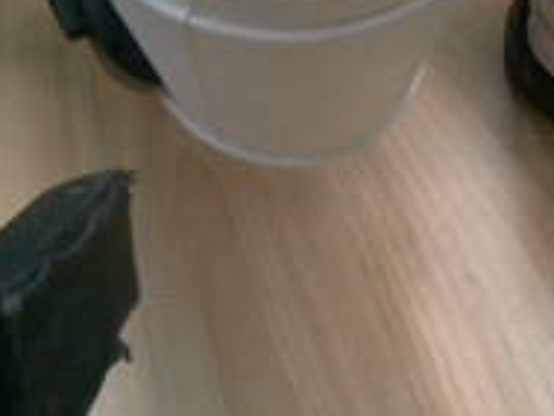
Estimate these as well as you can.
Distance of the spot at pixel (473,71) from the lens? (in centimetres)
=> approximately 26.1 centimetres
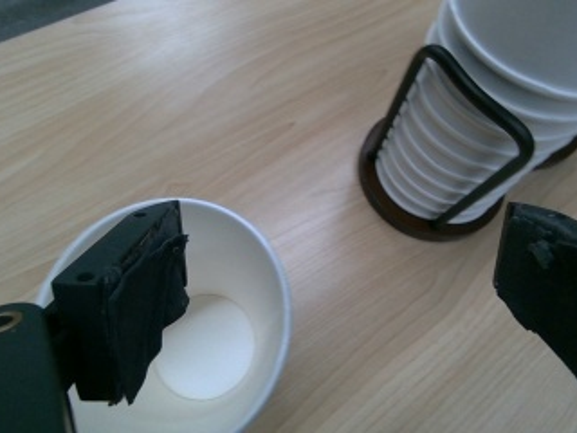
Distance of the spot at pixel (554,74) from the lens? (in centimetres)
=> approximately 14.1 centimetres
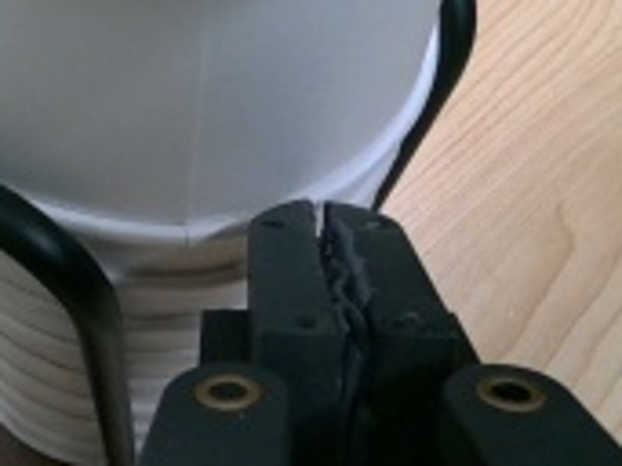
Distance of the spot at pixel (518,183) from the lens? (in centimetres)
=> approximately 28.4 centimetres
